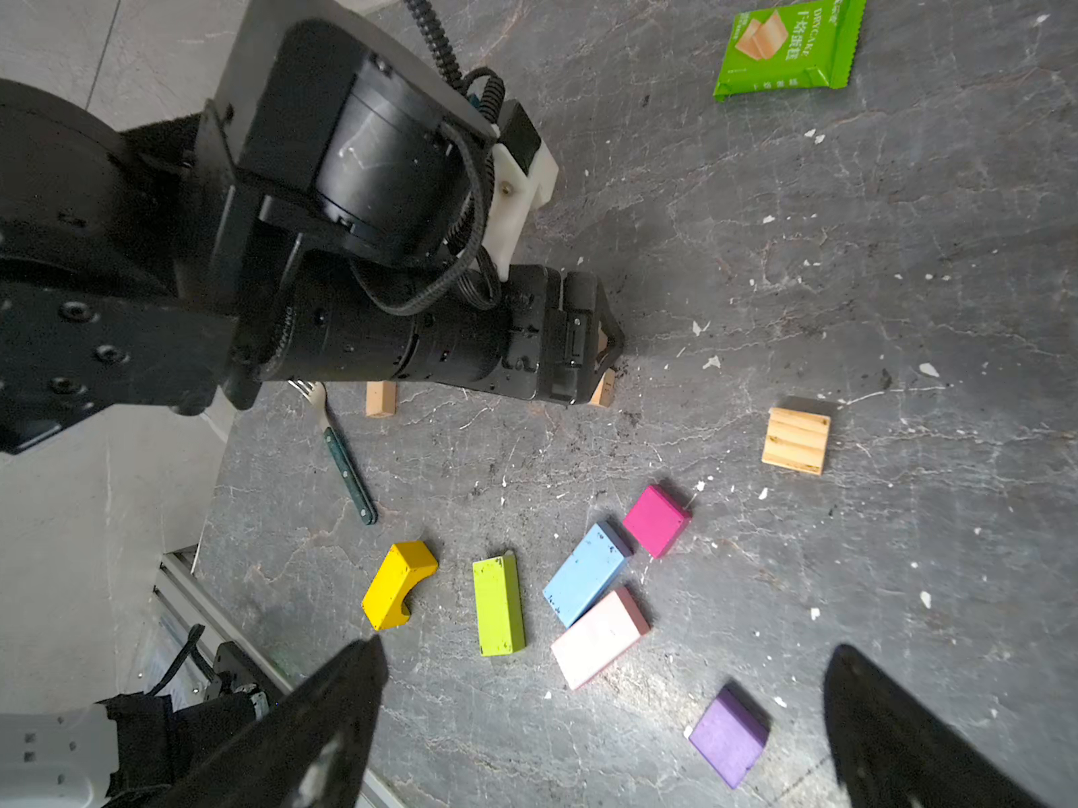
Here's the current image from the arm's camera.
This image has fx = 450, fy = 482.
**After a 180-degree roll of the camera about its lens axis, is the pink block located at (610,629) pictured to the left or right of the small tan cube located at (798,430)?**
Right.

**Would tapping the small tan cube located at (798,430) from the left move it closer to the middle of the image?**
No.

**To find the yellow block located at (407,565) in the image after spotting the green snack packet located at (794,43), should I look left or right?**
Left.

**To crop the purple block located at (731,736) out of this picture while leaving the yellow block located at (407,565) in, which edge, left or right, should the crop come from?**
Right.

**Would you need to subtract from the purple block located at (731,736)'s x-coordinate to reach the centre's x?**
Yes.

